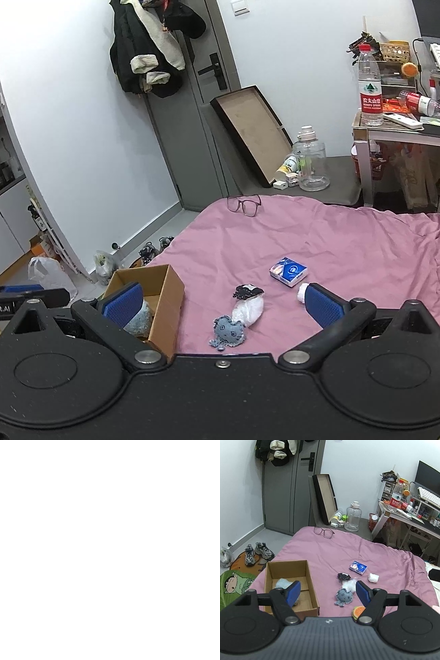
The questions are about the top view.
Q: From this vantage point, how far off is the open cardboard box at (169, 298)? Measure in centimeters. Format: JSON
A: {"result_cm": 48.2}
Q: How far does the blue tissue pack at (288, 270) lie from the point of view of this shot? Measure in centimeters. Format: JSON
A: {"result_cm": 51.4}
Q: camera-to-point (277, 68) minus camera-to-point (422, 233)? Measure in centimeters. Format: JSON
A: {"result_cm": 54.7}
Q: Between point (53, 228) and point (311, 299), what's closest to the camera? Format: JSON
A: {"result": "point (311, 299)"}
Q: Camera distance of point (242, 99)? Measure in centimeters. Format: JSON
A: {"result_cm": 104.9}
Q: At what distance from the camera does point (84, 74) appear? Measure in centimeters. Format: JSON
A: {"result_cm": 120.8}
